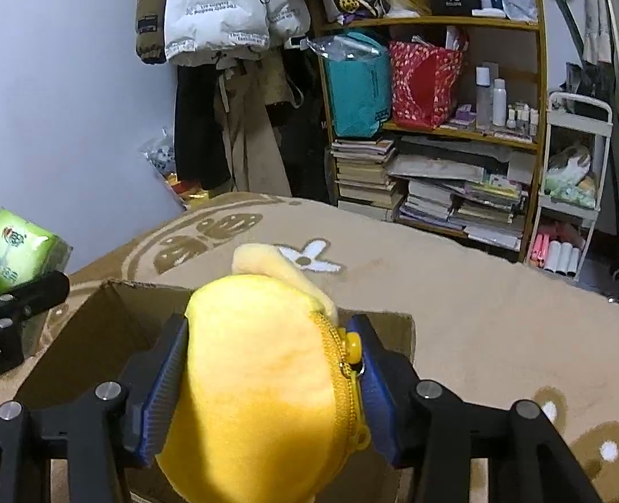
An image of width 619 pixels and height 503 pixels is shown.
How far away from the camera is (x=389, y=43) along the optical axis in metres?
0.89

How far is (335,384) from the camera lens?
3.86 inches

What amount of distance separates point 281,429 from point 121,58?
134.5cm

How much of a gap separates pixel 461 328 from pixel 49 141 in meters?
1.26

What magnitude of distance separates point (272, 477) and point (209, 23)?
3.033ft

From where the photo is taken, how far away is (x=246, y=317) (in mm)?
107

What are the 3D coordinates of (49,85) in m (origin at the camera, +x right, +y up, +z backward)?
(-0.856, 0.553, -0.837)

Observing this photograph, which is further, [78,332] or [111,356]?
[111,356]

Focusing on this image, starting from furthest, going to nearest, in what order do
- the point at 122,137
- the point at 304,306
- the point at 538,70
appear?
the point at 122,137, the point at 538,70, the point at 304,306

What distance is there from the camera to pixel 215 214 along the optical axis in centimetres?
62.0

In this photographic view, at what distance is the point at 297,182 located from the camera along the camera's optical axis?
1.26 metres

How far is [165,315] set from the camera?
0.886ft

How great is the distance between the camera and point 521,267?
406 millimetres

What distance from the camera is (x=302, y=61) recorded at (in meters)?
1.14

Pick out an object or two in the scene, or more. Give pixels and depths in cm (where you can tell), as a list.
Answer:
- box [88,350]: 24.0 cm
- beige patterned carpet [498,322]: 33.6 cm
- yellow plush zip pouch [259,401]: 9.4 cm
- white trolley [572,174]
- tissue pack [14,265]: 14.2 cm

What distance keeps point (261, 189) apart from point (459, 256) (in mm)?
934

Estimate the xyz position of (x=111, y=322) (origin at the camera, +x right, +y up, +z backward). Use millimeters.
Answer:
(-169, -64, -266)

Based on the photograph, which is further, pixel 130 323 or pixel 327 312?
pixel 130 323
